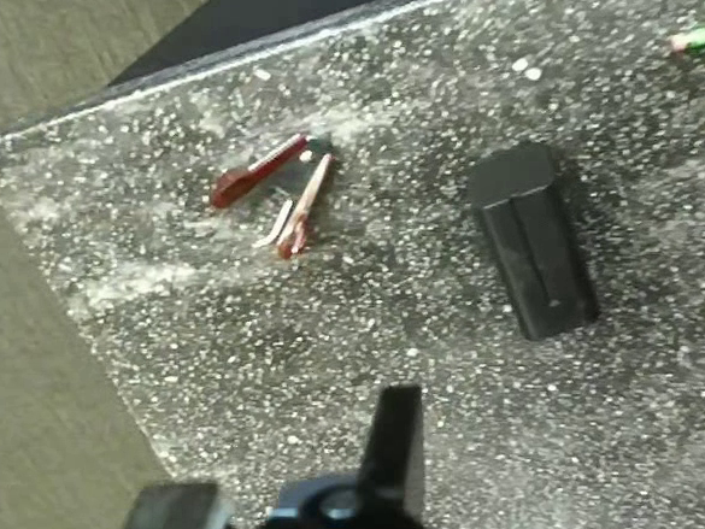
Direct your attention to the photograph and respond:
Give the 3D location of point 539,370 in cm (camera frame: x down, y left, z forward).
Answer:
(5.7, -10.0, 46.5)

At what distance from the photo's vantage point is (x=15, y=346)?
1471 mm

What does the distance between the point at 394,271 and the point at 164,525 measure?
33.8 cm

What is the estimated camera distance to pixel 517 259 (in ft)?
1.242

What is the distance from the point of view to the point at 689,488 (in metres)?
0.487

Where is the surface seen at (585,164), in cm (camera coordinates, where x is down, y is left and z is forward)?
(-4.8, -11.1, 41.5)

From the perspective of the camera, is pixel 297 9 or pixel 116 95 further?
pixel 297 9

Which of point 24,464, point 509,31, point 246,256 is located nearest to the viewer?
point 509,31

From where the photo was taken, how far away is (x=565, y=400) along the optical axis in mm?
471

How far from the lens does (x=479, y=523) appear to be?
51.3 cm

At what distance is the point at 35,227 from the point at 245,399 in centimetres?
13.2

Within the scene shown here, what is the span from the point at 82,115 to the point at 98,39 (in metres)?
0.900

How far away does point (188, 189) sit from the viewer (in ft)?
1.450

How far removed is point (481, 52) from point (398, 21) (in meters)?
0.039

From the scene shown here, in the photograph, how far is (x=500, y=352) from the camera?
1.517ft

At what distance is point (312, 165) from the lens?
0.430 meters

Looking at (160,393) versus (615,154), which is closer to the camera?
(615,154)

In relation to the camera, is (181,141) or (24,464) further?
(24,464)

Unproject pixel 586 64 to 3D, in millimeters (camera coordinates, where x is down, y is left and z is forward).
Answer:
(-91, -106, 396)

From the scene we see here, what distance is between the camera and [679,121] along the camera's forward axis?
40.1cm

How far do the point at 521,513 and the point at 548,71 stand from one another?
259mm

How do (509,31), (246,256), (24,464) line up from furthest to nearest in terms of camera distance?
(24,464) > (246,256) > (509,31)

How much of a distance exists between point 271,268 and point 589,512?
23.5 cm
